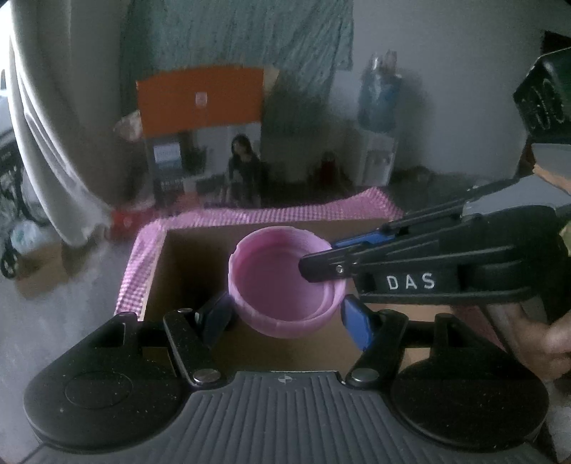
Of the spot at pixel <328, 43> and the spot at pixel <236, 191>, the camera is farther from the spot at pixel <328, 43>.
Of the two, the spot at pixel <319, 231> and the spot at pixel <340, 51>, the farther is the spot at pixel <340, 51>.
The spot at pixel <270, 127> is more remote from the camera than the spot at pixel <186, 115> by 0.72 m.
